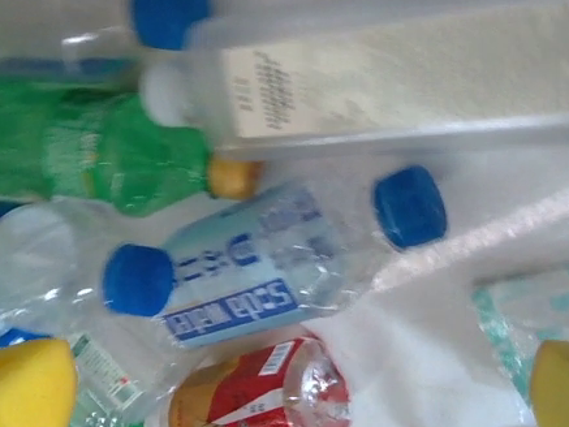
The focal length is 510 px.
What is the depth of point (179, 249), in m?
0.237
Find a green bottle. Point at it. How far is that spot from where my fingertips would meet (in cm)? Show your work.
Where the fingertips would meet: pixel (304, 366), depth ≈ 9.4 cm
Green bottle: pixel (41, 150), depth ≈ 23.5 cm
Ahead = object depth − fingertip depth = 23.5 − 9.4 = 14.1 cm
Right of the fingertips ≈ -11.9 cm
Down from the fingertips ≈ -4.9 cm
Distance = √(ahead² + right² + down²) = √(14.1² + (-11.9)² + (-4.9)²) = 19.1 cm
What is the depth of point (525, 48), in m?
0.144
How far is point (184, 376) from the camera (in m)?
0.280
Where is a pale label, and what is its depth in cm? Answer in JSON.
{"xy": [404, 86], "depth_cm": 16.1}
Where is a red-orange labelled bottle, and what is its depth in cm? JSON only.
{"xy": [262, 408], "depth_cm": 25.5}
